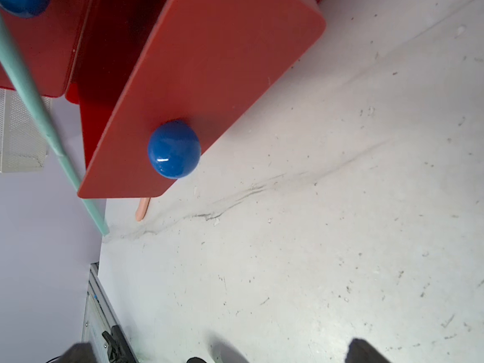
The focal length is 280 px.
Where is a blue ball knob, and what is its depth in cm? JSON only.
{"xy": [174, 146], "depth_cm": 15.2}
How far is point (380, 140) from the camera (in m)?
0.18
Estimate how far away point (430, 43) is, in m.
0.16
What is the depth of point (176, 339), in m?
0.37
